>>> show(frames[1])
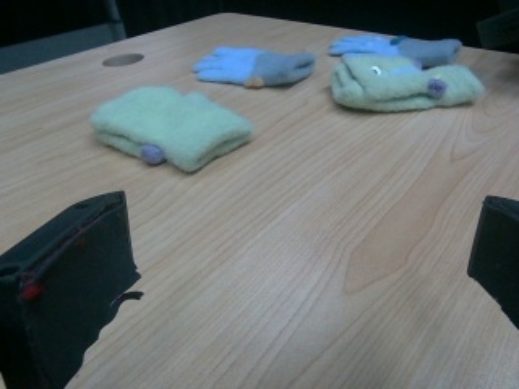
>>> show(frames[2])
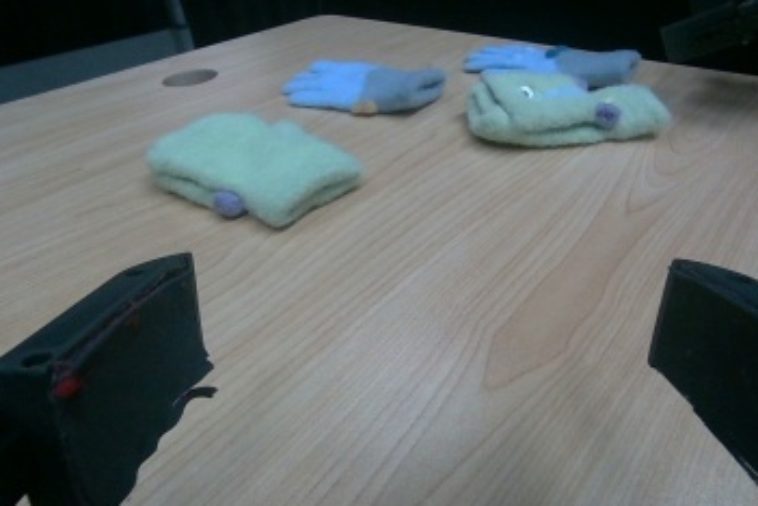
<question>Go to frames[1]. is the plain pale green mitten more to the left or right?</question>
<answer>left</answer>
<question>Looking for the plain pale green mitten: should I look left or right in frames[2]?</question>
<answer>left</answer>
